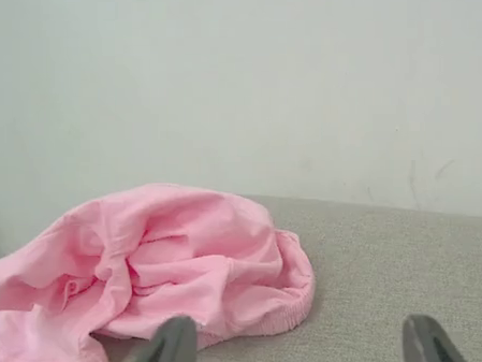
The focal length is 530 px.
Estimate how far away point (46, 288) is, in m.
0.32
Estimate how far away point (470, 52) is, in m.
0.57
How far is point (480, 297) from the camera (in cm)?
36.6
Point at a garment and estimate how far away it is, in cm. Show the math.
Position in the image: (139, 279)
Opposite edges: (92, 200), (130, 337)
Apparent size = √((130 - 92)² + (337 - 200)²) = 142 px
True size ≈ 8.4 cm
Distance from the camera = focal length × true size / apparent size = 530 × 8.4 / 142 = 31.4 cm
